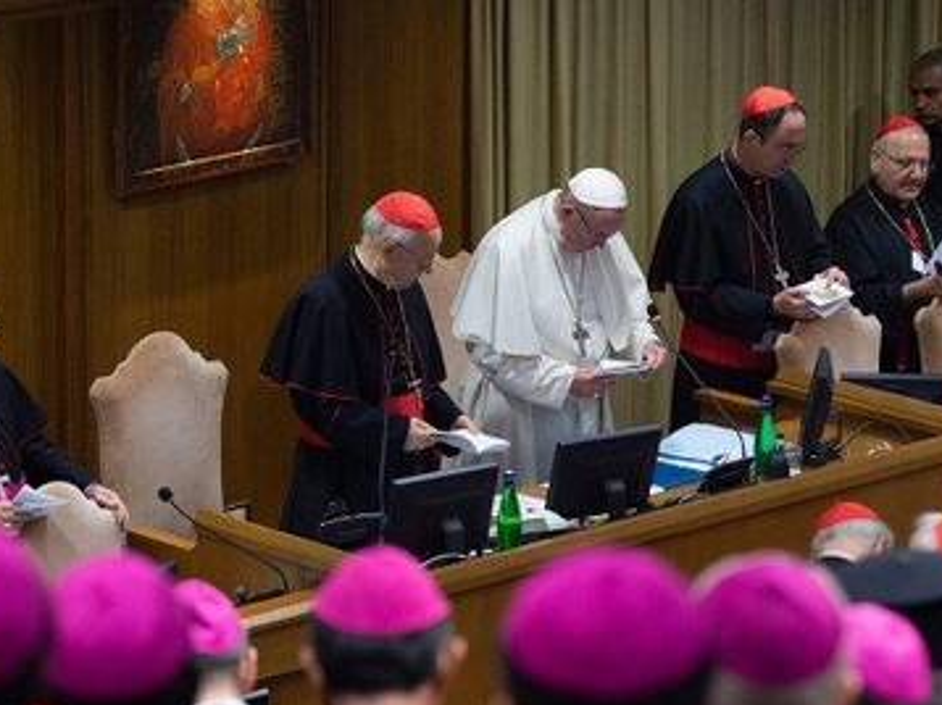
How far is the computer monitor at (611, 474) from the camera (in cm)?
1582.0
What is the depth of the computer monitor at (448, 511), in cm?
1474.2
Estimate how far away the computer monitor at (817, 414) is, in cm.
1706.2
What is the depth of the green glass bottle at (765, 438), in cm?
1684.4
